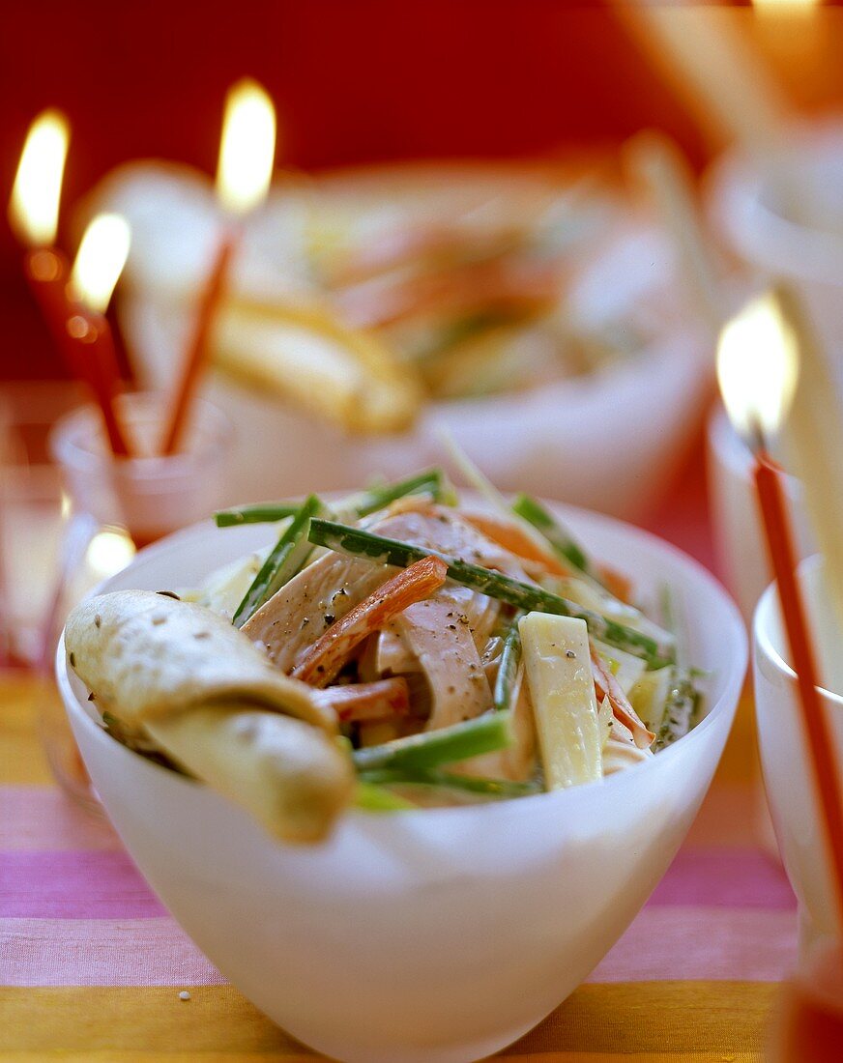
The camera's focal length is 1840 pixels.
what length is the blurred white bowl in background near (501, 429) Best guess, 0.176 m.
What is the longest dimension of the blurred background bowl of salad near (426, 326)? I'd put the blurred background bowl of salad near (426, 326) at 0.192 m.
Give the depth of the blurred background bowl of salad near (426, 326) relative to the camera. About 0.547 m.
